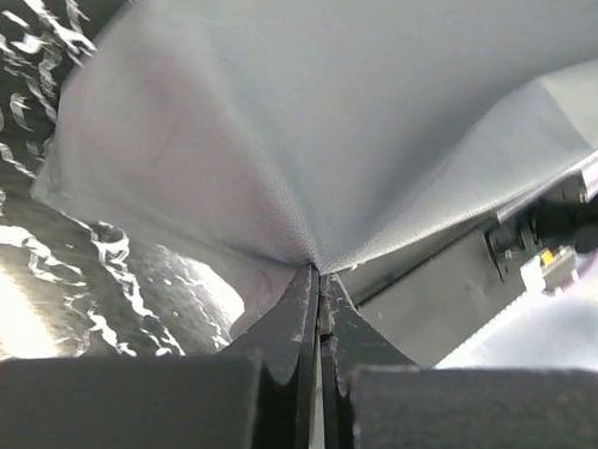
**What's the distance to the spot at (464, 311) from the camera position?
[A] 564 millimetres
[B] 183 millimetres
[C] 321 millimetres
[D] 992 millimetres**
A

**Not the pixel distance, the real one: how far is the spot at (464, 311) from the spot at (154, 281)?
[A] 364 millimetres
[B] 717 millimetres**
A

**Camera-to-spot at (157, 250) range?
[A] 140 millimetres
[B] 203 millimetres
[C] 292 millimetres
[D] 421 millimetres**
D

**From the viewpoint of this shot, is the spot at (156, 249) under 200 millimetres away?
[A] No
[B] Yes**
A

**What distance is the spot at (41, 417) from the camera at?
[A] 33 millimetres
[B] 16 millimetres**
A

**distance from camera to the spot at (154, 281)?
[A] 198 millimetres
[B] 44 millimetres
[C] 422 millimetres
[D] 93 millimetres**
C

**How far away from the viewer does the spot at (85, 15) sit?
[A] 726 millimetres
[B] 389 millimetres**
B

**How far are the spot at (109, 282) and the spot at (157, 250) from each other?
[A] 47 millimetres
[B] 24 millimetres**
A

